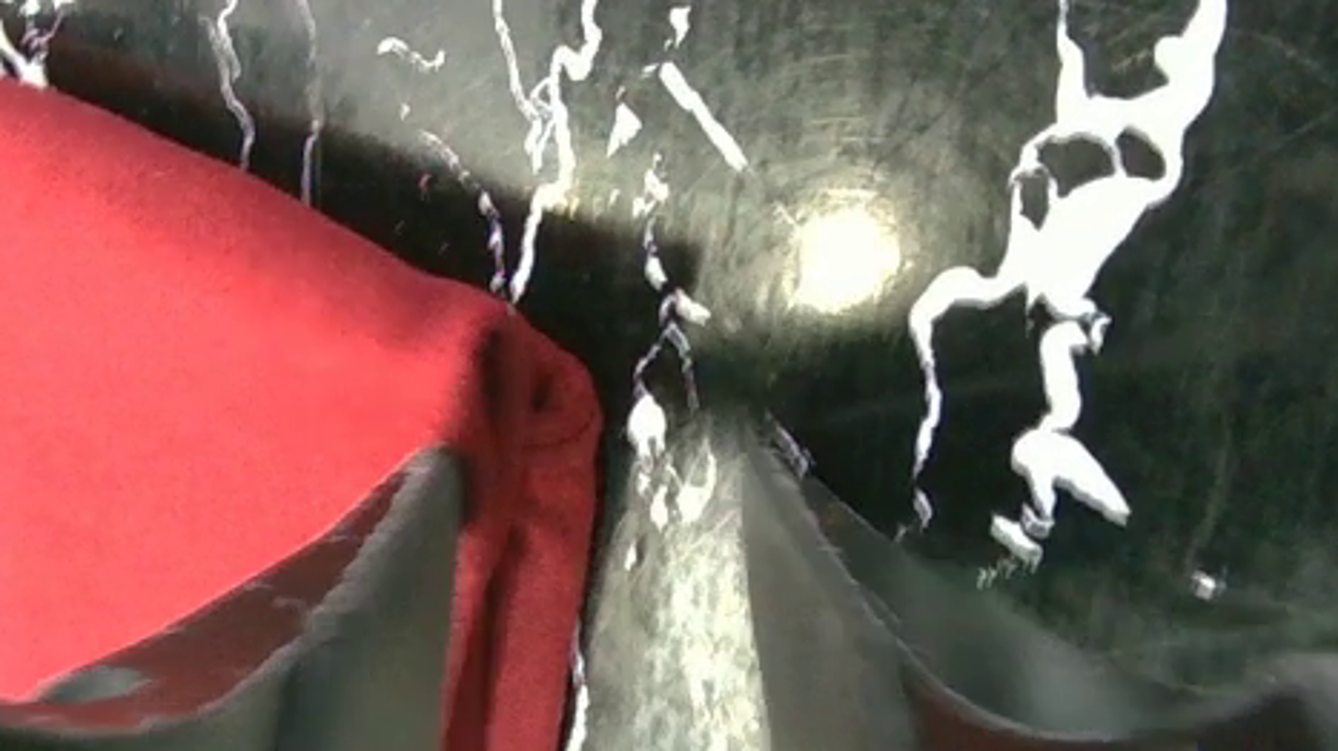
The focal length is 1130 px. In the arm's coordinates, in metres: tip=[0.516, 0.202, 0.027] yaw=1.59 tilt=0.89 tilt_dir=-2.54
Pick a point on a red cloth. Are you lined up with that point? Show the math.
Red cloth: at (61, 374)
Where the gripper would land, going straight down: (663, 445)
Error right in the image ≈ -0.110 m
Error up in the image ≈ 0.003 m
Image right, in the arm's axes = (cos(yaw), sin(yaw)) = (cos(1.59), sin(1.59)) = (-0.019, 1.000)
Image up, in the arm's axes = (-sin(yaw), cos(yaw)) = (-1.000, -0.019)
Move = error right · image right + error up · image up = -0.110 · (-0.019, 1.000) + 0.003 · (-1.000, -0.019) = (-0.001, -0.110) m
New position = tip + move = (0.516, 0.202) + (-0.001, -0.110) = (0.515, 0.092) m
Distance to move = √((-0.001)² + (-0.110)²) = 0.110 m
Lined up (within 0.02 m)? 0.110 ≥ 0.02, so no
